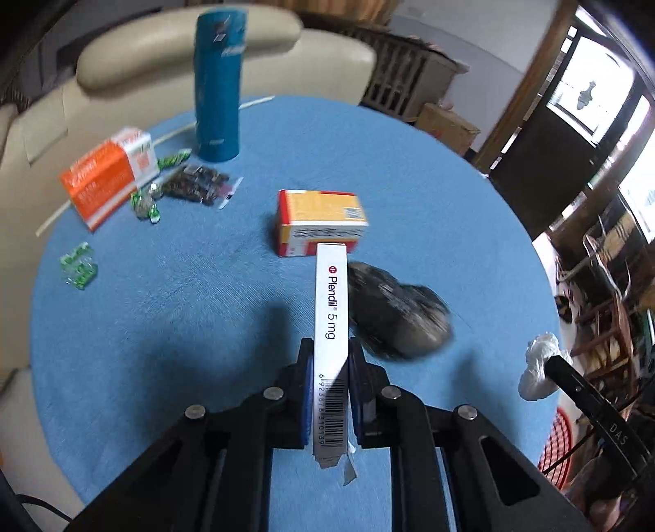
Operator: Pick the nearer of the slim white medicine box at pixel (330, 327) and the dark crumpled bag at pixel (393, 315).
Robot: the slim white medicine box
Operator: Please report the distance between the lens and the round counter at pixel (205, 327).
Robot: approximately 19.8 cm
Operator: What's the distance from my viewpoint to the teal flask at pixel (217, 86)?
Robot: approximately 21.4 cm
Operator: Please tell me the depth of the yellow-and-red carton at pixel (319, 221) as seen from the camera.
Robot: approximately 22.4 cm
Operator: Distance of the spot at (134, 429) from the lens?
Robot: approximately 13.6 cm
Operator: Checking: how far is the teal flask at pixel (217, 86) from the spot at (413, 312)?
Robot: approximately 33.1 cm
